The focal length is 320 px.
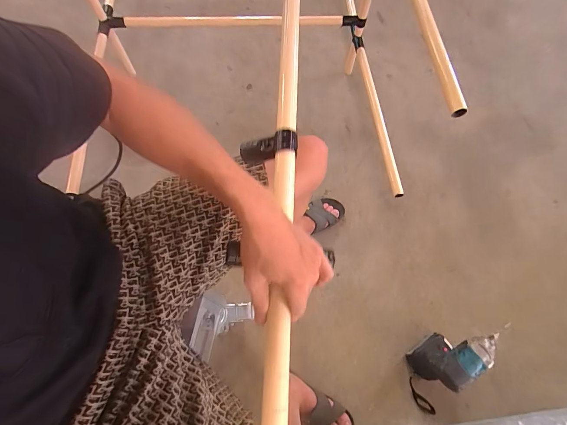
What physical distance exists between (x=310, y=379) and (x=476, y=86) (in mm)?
1353

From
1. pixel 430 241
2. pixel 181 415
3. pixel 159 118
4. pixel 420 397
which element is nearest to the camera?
pixel 159 118

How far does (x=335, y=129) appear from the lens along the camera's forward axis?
120.5 cm

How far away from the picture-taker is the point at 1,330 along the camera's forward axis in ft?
0.87

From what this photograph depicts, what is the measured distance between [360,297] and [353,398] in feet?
0.85

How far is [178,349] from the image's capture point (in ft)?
1.53

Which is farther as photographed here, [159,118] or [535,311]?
[535,311]

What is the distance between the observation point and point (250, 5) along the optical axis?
1.42 m

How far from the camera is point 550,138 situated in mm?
1202

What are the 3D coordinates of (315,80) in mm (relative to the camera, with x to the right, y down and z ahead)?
(126, -519, 1265)

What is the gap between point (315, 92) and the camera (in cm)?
125.6

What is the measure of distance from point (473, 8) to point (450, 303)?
1337 millimetres

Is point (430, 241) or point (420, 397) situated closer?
point (420, 397)

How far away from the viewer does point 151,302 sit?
45.1cm

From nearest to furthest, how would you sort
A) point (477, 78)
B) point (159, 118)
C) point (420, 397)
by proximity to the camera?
point (159, 118) < point (420, 397) < point (477, 78)

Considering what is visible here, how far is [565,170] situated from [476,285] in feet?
1.94

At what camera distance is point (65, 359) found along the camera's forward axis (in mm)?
348

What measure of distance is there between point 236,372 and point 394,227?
64.6 cm

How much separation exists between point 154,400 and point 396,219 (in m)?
0.87

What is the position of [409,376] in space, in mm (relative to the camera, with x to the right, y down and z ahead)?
(337, 438, 863)

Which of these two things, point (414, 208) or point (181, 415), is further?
point (414, 208)

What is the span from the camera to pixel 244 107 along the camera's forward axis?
1.12 m

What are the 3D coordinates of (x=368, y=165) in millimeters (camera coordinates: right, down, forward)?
(296, -165, 1119)
